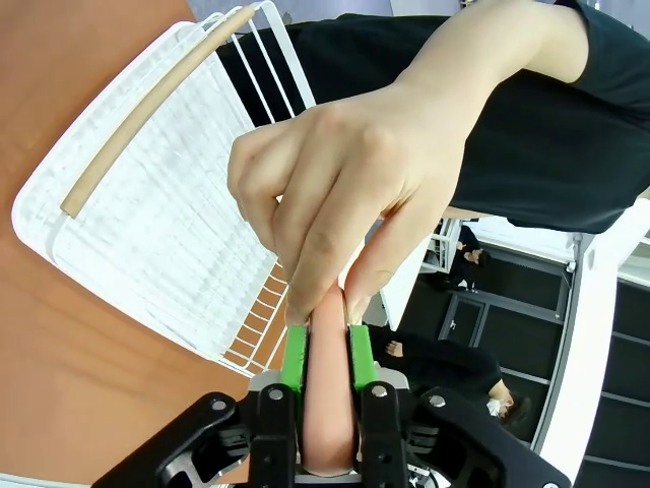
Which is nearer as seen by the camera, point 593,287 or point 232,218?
point 232,218

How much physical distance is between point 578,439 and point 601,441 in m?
0.455

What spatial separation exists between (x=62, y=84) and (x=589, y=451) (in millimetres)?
5533

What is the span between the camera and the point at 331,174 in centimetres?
16.9

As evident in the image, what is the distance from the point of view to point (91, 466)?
37.2 centimetres

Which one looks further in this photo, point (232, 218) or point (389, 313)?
point (389, 313)

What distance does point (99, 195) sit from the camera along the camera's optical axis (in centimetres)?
34.1

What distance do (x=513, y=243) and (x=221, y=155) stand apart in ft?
17.139

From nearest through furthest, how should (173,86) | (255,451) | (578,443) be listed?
(255,451) < (173,86) < (578,443)

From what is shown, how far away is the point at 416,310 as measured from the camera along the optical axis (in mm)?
5134

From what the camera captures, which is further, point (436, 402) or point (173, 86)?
point (173, 86)

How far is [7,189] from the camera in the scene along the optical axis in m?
0.245

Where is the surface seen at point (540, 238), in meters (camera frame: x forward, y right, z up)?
(4.704, 3.134, 0.164)

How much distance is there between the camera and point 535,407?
3991mm

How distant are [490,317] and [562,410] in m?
1.665

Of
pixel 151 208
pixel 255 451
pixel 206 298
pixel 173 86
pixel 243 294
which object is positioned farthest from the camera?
pixel 243 294

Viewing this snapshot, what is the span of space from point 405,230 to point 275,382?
0.347 feet

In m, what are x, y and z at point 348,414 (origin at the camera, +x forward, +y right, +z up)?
(0.105, 0.008, -0.050)

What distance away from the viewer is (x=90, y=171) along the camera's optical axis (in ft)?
0.674

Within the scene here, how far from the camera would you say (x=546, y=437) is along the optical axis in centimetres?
355.7

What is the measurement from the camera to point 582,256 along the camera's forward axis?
4296mm

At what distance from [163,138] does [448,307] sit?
5.076 metres

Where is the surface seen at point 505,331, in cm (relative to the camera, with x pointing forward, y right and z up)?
(455.1, 248.0, -112.5)
